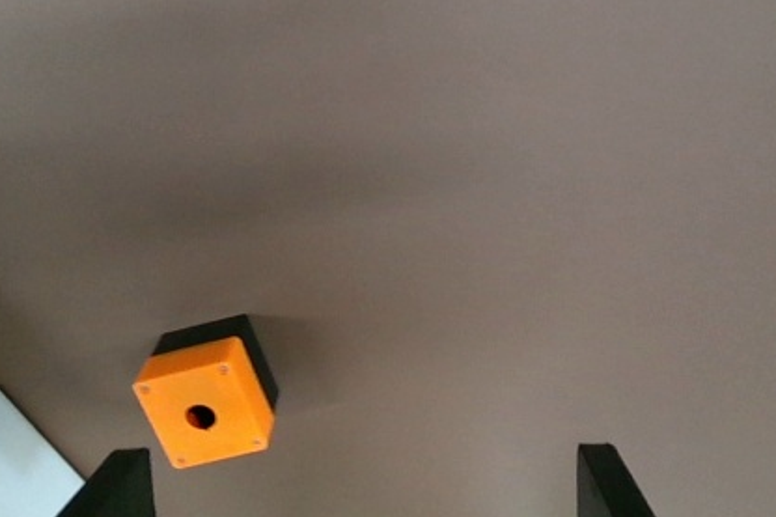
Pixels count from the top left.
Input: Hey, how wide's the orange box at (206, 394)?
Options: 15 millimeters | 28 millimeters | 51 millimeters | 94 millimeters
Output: 94 millimeters
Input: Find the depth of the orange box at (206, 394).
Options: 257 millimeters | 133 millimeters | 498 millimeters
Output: 498 millimeters
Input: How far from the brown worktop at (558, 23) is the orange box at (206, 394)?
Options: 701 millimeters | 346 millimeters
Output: 346 millimeters
